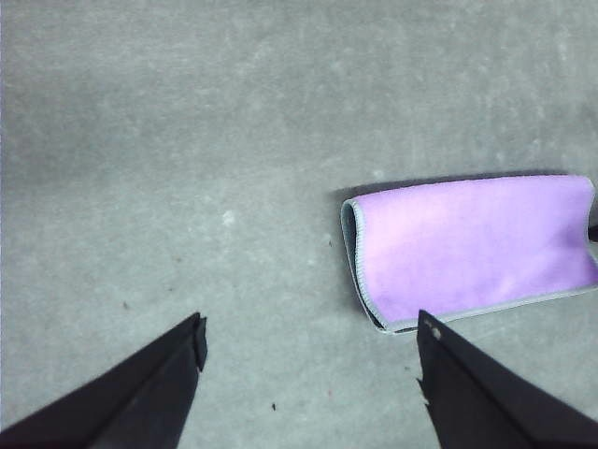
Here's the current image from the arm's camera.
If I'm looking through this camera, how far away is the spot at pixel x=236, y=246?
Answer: Roughly 301 millimeters.
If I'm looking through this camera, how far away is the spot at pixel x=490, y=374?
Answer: Roughly 90 millimeters.
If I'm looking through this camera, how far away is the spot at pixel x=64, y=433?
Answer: Roughly 69 millimeters.
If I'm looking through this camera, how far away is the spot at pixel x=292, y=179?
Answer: Roughly 317 millimeters.
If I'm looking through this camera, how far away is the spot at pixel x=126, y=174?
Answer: Roughly 276 millimeters.
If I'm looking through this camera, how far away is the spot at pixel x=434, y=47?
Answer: Roughly 367 millimeters.
